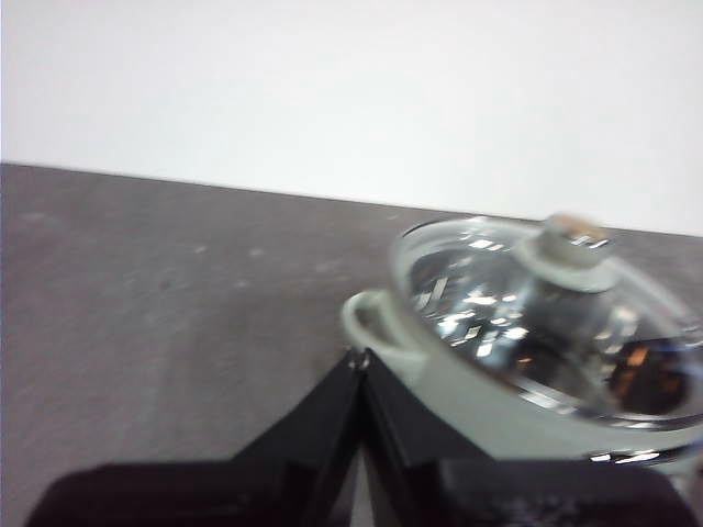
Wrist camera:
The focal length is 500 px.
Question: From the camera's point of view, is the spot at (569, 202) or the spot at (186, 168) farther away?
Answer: the spot at (569, 202)

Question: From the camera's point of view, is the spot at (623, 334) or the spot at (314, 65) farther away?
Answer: the spot at (314, 65)

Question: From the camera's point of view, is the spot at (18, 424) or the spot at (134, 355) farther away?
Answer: the spot at (134, 355)

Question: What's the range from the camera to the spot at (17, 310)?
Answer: about 0.431 m

